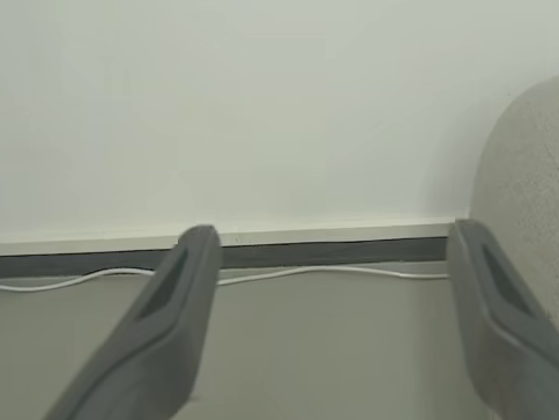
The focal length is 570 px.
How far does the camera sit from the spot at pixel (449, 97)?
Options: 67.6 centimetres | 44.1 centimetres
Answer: 67.6 centimetres
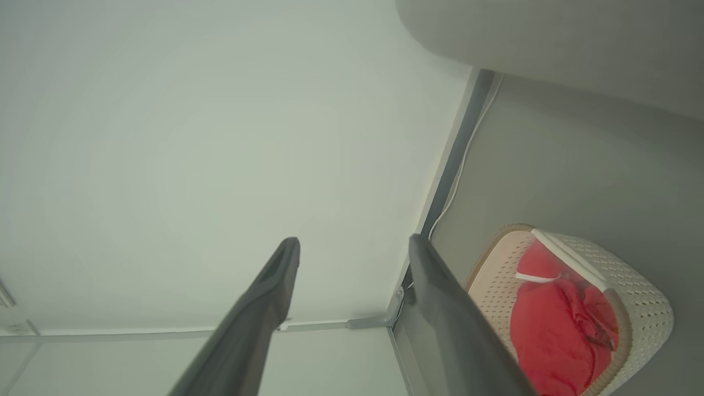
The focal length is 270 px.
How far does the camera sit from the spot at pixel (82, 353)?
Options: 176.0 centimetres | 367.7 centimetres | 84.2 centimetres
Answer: 84.2 centimetres
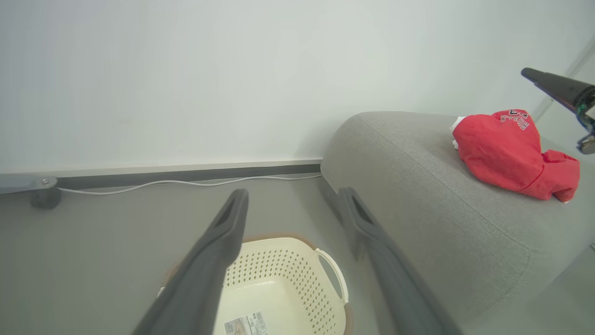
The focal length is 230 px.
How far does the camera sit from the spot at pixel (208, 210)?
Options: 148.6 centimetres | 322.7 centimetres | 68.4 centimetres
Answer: 68.4 centimetres
